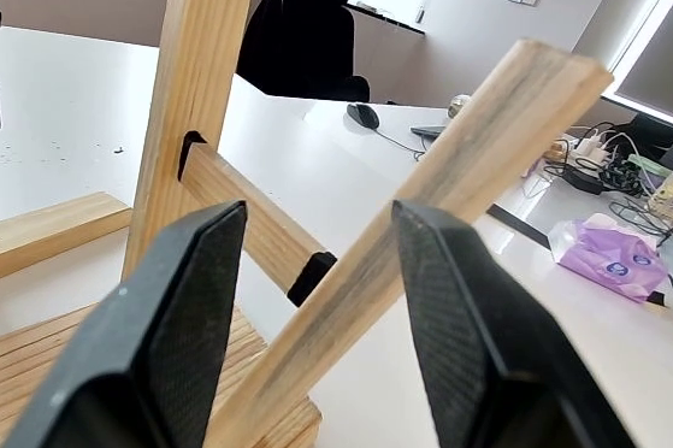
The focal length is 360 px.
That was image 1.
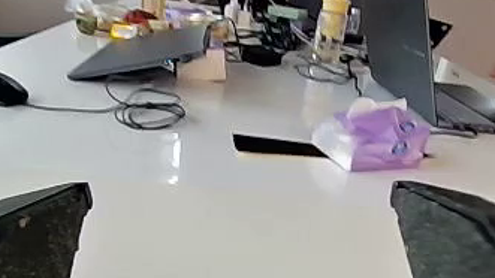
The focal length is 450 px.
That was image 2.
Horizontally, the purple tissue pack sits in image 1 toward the right.
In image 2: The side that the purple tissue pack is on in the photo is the right.
